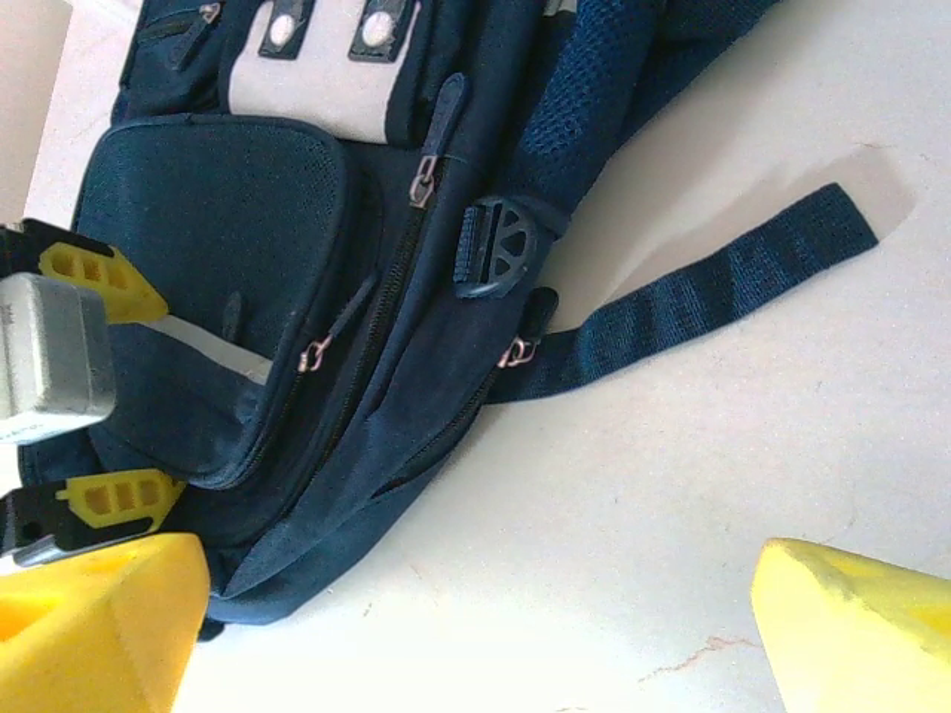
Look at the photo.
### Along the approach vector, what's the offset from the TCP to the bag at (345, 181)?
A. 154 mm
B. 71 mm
A. 154 mm

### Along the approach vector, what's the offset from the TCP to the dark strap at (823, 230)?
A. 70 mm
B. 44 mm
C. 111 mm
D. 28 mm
C. 111 mm

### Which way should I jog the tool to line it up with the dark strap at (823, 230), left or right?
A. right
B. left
A. right

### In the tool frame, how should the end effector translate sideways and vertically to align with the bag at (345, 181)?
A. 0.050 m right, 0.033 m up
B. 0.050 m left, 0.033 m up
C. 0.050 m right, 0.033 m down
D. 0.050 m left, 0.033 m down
B. 0.050 m left, 0.033 m up

